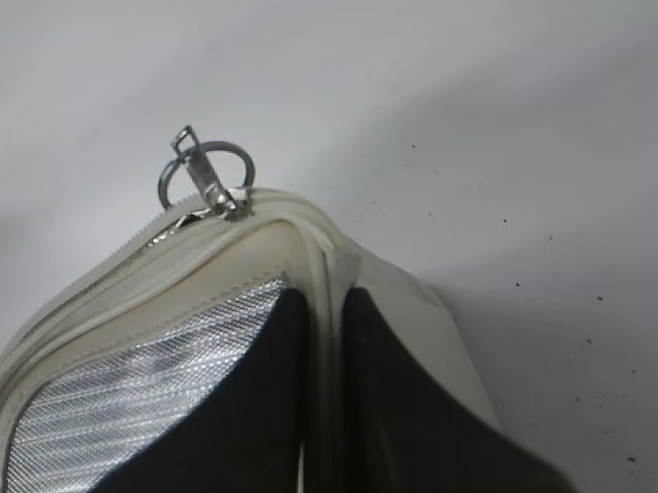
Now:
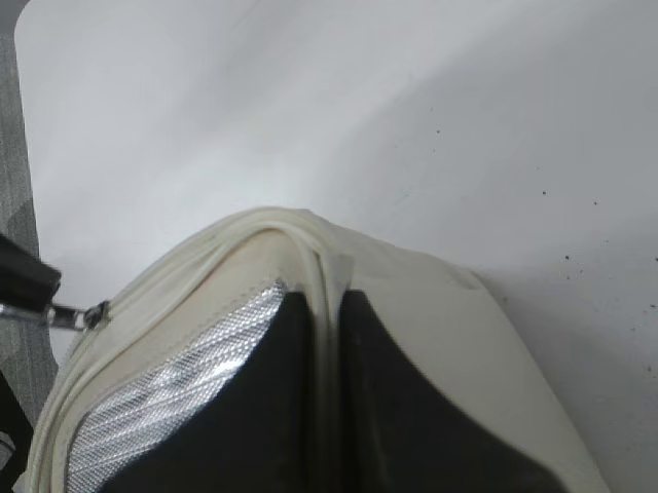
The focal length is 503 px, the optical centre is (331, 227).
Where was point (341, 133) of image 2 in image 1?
[332, 131]
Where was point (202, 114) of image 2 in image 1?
[185, 85]
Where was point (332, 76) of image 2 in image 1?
[330, 73]
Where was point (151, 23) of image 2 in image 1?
out of view
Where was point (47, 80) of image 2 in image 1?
[17, 19]
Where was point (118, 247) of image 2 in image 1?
[71, 207]
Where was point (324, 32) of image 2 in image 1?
[328, 27]
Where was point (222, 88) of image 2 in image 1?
[212, 63]
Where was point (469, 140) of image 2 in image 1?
[459, 161]
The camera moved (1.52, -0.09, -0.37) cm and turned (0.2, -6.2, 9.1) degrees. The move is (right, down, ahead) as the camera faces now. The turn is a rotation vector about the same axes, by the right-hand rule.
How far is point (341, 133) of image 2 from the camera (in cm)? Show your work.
In image 1: (332, 131)
Lens distortion: small
Corrected for the turn = (332, 131) rotated by (-0.2, 6.2, -9.1) degrees = (371, 129)
Parallax in x = 371 - 341 = 30 px
Pixels from centre = 371 - 331 = 40 px
Depth = (focal length × move right - pixels from centre × move ahead) / parallax = (503 × 1.52 - 40 × (-0.37)) / 30 = (764.56 - (-14.8)) / 30 = 779.36 / 30 = 26.0 cm
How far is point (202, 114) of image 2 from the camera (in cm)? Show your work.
In image 1: (185, 85)
Lens distortion: small
Corrected for the turn = (185, 85) rotated by (-0.2, 6.2, -9.1) degrees = (223, 111)
Parallax in x = 223 - 202 = 21 px
Pixels from centre = 223 - 331 = -108 px
Depth = (focal length × move right - pixels from centre × move ahead) / parallax = (503 × 1.52 - (-108) × (-0.37)) / 21 = (764.56 - 39.96) / 21 = 724.6 / 21 = 34.5 cm
